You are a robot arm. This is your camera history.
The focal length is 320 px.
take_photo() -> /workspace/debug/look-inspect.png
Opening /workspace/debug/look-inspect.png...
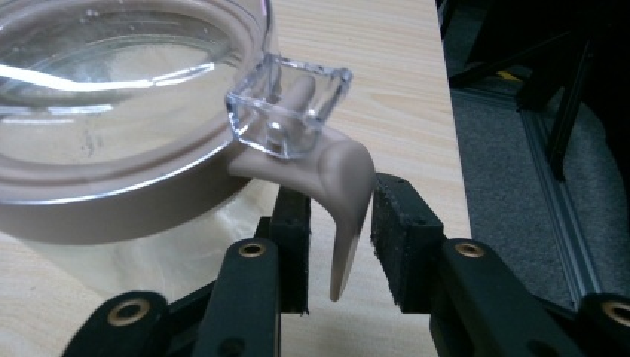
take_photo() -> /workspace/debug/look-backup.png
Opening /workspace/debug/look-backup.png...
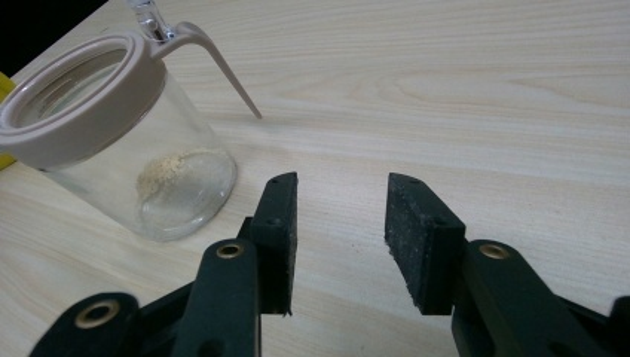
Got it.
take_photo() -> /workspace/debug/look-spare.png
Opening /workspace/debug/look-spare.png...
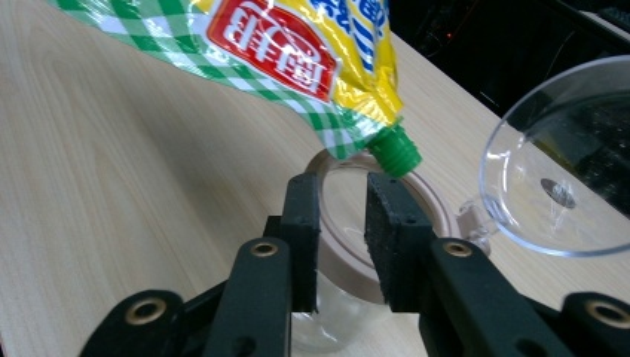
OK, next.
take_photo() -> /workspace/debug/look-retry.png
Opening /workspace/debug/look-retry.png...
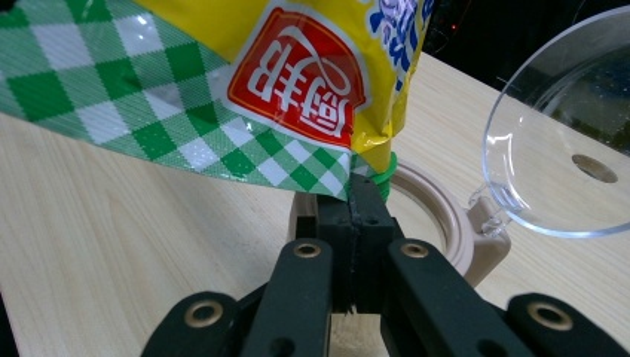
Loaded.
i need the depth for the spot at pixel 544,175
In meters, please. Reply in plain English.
About 0.135 m from the camera.
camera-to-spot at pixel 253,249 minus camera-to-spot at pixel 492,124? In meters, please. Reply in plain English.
0.076 m.
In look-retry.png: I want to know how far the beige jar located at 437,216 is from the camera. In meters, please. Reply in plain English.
Looks like 0.151 m.
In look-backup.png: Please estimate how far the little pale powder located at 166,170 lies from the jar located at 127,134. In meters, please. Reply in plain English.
It comes to 0.028 m.
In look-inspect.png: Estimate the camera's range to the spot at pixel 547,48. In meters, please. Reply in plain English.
Estimated at 1.117 m.
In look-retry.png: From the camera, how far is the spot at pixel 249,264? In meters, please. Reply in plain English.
About 0.214 m from the camera.
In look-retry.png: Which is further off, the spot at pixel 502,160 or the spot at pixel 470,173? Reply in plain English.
That's the spot at pixel 470,173.
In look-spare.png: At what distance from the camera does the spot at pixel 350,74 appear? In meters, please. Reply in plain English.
It's roughly 0.120 m from the lens.
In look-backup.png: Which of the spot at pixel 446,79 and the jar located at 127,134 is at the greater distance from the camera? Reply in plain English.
The farther one is the spot at pixel 446,79.
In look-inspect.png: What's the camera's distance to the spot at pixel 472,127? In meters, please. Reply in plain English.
Around 1.219 m.
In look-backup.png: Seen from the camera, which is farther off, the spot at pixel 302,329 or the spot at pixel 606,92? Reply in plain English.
The spot at pixel 606,92, I'd say.
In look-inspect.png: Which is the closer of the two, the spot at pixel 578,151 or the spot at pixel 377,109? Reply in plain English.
The spot at pixel 377,109 is nearer.
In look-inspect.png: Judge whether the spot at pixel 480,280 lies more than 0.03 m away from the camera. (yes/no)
yes
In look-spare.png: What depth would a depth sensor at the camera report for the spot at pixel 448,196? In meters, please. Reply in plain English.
The camera is 0.329 m from the spot at pixel 448,196.
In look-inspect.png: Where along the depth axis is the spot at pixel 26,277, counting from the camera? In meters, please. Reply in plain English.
0.134 m from the camera.
